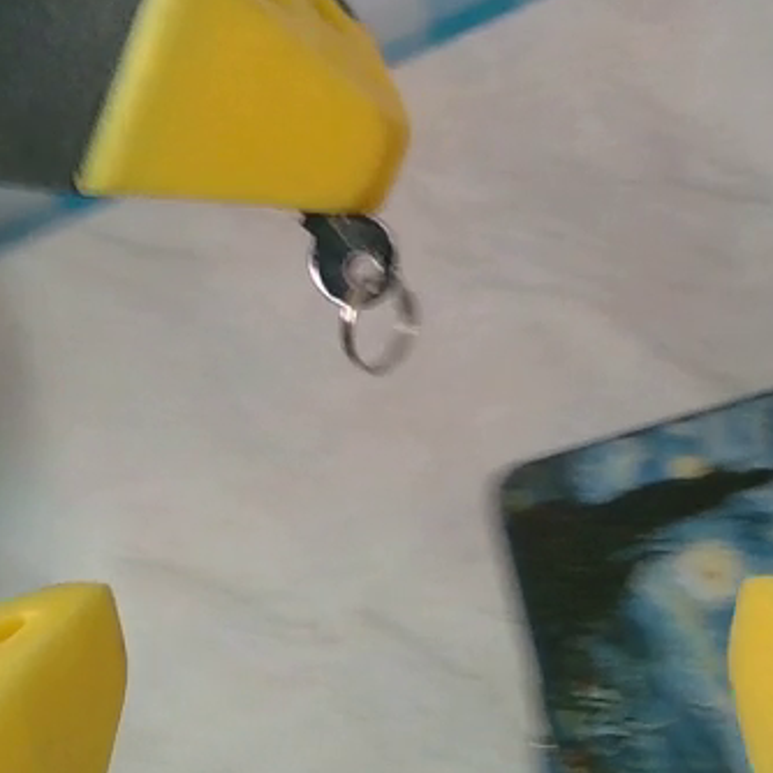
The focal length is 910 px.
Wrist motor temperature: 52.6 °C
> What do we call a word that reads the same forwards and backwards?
A word that reads the same in both directions is called a palindrome.
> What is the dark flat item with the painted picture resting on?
It is lying on a pale, marbled surface.
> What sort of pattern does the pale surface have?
Faint grey marble-like veins
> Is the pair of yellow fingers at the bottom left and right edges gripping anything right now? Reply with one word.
No
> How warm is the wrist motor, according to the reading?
52.6 °C
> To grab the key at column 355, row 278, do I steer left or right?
left
